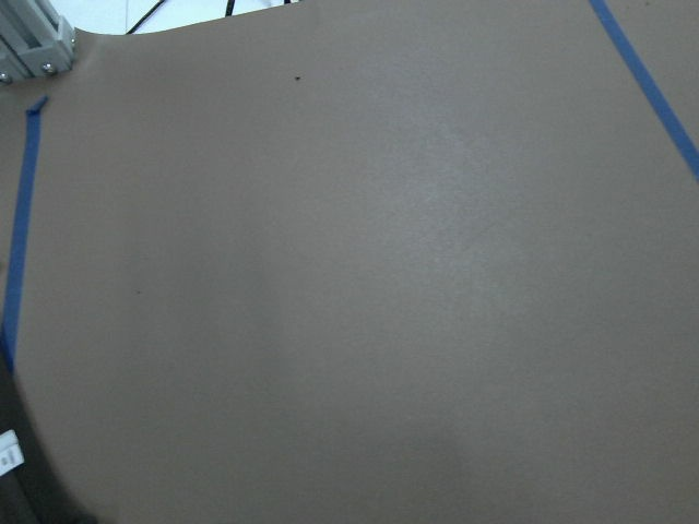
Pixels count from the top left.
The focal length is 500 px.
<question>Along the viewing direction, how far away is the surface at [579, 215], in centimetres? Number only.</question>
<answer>27.2</answer>
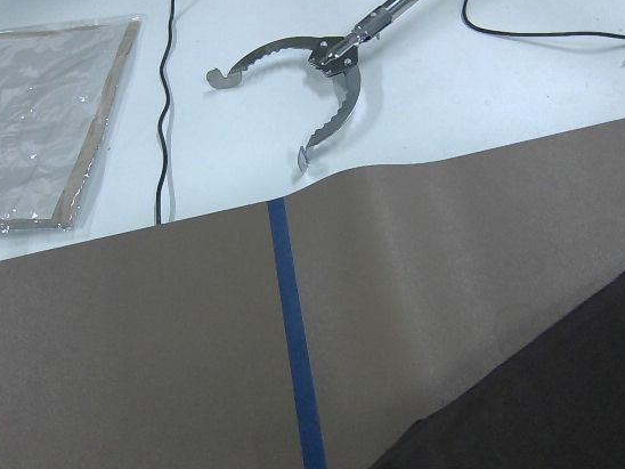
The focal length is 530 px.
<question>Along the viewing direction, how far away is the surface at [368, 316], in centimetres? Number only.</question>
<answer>26.7</answer>
